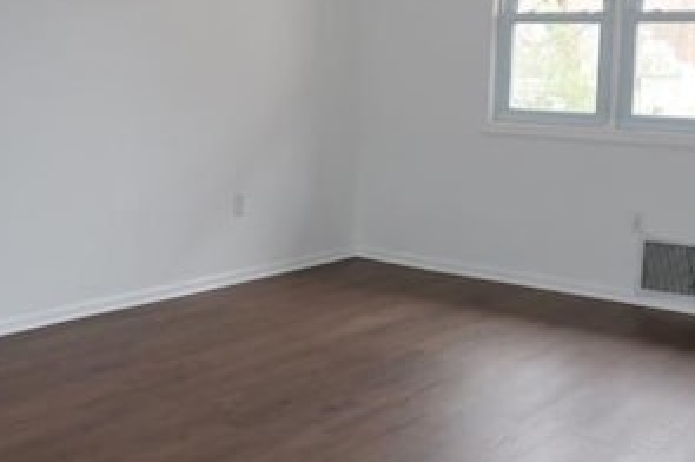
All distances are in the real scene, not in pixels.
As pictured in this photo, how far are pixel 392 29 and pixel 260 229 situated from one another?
147 cm

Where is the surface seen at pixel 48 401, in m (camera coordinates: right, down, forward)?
(-1.08, 0.61, 3.58)

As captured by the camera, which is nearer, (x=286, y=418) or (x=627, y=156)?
(x=286, y=418)

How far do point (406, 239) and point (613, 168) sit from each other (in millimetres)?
1391

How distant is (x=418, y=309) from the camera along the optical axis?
5.04 metres

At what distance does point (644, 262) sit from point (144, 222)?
2.57 m

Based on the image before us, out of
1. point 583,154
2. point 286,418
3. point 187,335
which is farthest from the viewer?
point 583,154

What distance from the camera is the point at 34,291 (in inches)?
176

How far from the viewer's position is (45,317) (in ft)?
14.9

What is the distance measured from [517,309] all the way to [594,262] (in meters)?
0.60

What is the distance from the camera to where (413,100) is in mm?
5957

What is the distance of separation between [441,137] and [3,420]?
3245mm

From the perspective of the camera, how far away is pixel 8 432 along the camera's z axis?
329 cm

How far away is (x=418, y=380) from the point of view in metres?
3.96

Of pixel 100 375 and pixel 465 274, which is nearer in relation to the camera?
pixel 100 375

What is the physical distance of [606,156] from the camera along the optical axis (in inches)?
208

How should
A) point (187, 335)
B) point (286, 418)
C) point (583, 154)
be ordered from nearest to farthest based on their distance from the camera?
point (286, 418), point (187, 335), point (583, 154)

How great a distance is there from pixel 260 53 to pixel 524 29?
149 centimetres

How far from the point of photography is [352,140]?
20.3 ft

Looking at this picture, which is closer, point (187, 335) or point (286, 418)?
point (286, 418)

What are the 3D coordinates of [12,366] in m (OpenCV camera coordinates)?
(-1.33, 0.54, 3.95)

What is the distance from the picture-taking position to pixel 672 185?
16.7 ft

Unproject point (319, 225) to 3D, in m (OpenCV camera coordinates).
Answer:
(-0.17, -0.04, 6.06)
